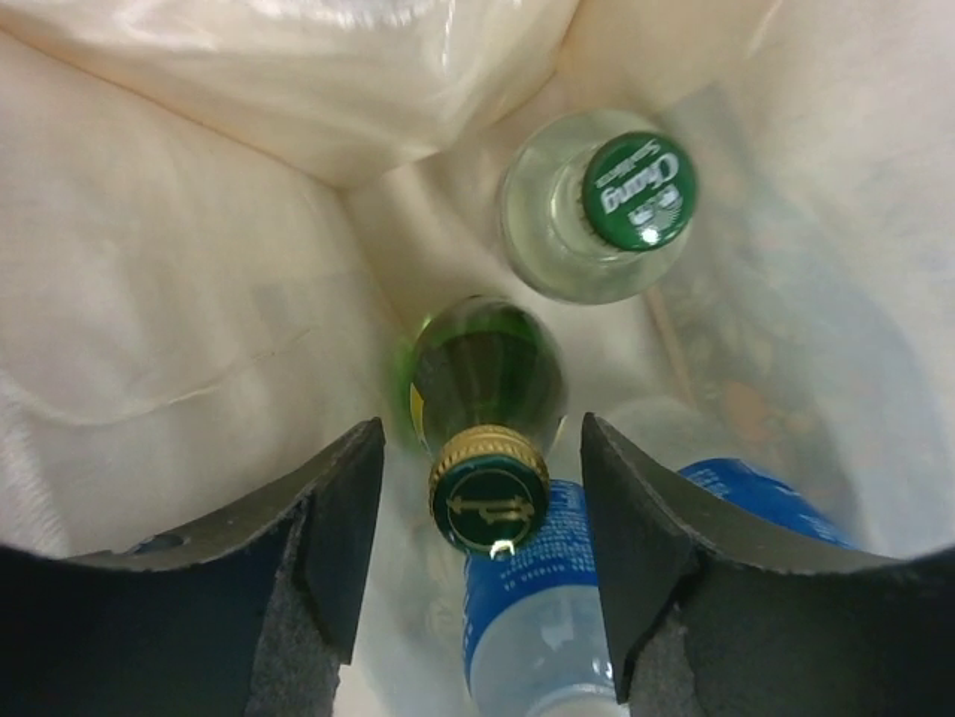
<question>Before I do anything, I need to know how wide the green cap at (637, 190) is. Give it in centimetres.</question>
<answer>2.6 cm</answer>
